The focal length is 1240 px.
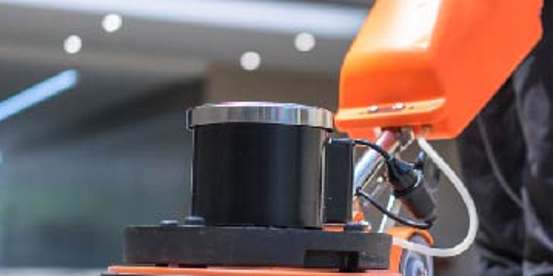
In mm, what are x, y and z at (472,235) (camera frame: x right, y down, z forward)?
(254, 126, 1594)

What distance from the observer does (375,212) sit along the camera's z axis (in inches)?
65.5

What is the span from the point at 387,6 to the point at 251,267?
53cm

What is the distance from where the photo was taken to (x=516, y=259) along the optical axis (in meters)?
2.24

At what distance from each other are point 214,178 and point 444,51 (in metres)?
0.39

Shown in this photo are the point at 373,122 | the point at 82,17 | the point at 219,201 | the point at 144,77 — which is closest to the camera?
the point at 219,201

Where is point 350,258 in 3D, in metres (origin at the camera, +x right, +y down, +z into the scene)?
(0.08, 0.13, 1.37)

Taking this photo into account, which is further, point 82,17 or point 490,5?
point 82,17

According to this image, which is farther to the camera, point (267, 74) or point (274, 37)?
point (267, 74)

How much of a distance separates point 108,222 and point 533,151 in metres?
11.5

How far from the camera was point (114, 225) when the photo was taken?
1331cm

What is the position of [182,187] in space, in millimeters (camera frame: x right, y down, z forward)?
(-919, 483, 12191)

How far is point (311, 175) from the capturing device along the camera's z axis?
1.38m

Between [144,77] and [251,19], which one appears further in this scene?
[144,77]

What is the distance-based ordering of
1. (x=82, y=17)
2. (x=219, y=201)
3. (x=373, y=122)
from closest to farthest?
(x=219, y=201) → (x=373, y=122) → (x=82, y=17)

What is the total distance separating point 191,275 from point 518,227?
109cm

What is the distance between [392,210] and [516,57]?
0.98ft

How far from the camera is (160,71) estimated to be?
38.7 feet

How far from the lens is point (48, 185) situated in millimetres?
13404

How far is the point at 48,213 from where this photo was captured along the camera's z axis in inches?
523

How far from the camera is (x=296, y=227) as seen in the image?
4.45 feet

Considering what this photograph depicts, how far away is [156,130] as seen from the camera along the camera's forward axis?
1286cm

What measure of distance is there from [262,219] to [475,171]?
1017 mm
